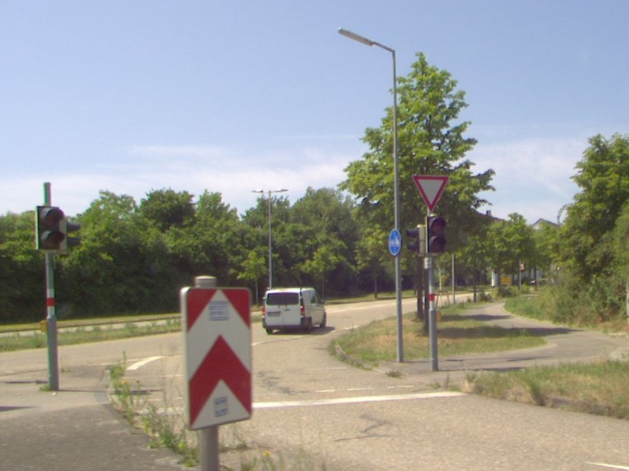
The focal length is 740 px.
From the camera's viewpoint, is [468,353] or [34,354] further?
[34,354]

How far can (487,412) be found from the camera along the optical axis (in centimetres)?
985

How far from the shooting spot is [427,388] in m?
12.7

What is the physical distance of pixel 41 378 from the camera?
51.8 feet

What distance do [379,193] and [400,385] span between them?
40.6ft

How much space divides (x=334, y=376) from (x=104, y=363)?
739 cm

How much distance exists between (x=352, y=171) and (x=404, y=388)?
14562 mm

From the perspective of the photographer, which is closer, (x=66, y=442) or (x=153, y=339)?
(x=66, y=442)

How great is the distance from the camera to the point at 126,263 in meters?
66.3

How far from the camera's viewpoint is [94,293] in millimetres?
61670

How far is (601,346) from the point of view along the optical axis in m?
18.8

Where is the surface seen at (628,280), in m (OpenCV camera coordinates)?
(11.03, 1.45, 24.97)

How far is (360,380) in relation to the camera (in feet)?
46.9

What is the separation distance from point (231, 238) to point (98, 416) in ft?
213

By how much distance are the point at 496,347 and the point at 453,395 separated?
27.6 feet

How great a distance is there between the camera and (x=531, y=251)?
234ft

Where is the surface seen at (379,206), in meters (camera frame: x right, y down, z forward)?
(2.34, -0.96, 26.17)

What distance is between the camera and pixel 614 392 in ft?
32.8

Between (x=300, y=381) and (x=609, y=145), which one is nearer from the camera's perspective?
(x=300, y=381)

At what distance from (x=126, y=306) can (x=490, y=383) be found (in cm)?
5582

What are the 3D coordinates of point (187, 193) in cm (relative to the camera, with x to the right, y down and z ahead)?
(-1254, -392, 7787)

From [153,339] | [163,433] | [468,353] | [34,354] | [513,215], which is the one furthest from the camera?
[513,215]

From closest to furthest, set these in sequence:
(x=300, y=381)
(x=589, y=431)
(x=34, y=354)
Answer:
(x=589, y=431) → (x=300, y=381) → (x=34, y=354)
